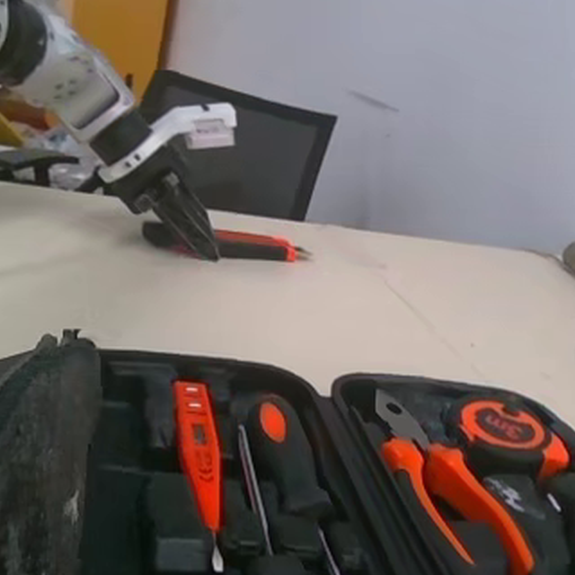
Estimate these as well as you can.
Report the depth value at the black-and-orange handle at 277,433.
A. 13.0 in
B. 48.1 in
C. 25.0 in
A
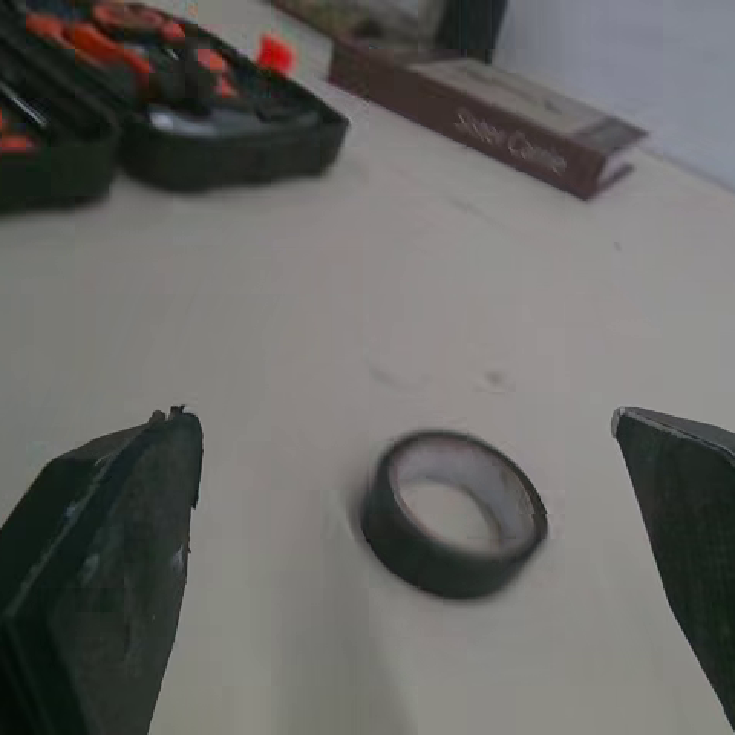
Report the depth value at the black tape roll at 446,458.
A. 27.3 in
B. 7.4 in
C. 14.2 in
B
